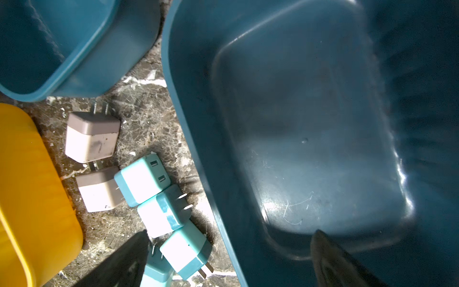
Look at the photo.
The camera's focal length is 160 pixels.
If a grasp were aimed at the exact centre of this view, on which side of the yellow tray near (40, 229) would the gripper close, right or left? right
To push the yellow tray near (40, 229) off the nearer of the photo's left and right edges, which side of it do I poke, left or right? right
